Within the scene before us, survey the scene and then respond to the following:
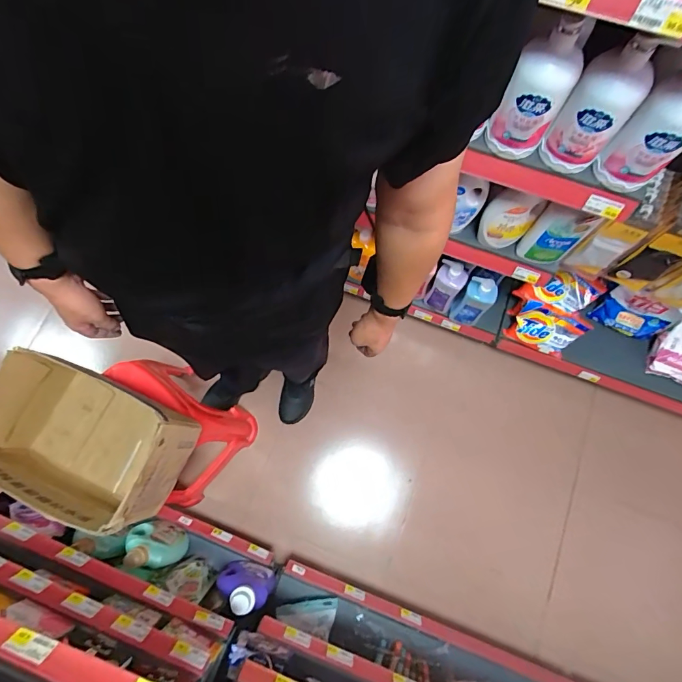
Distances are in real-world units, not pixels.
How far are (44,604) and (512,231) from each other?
1.149m

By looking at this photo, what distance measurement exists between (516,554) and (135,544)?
124.1 centimetres

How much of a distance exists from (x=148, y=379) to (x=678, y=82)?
1143mm

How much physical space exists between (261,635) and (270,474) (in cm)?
57.1

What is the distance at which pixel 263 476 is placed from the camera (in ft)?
4.560

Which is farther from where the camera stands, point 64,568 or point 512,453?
point 512,453

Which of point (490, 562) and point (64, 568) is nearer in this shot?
point (64, 568)

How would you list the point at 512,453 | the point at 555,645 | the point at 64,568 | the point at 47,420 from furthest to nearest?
the point at 512,453, the point at 555,645, the point at 47,420, the point at 64,568

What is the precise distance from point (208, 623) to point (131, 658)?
19.9cm

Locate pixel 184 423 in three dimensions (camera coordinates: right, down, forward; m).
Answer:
(-0.334, 0.176, 0.859)

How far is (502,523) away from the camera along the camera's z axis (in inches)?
59.08

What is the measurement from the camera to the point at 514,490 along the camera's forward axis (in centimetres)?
154.5

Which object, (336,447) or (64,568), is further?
(336,447)

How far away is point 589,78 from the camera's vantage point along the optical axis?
597 mm

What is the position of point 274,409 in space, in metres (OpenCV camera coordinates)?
(-0.234, 0.243, 1.419)

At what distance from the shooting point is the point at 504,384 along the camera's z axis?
167.8 centimetres

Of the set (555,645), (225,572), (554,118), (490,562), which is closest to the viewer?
(554,118)

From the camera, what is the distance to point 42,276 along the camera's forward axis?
1.762ft

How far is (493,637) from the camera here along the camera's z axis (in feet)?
4.088

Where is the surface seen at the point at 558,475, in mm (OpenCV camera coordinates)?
(805, 498, 1488)

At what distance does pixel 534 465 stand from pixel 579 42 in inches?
54.49

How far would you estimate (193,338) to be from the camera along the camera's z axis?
52.9 centimetres

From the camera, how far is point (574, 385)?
1522 mm
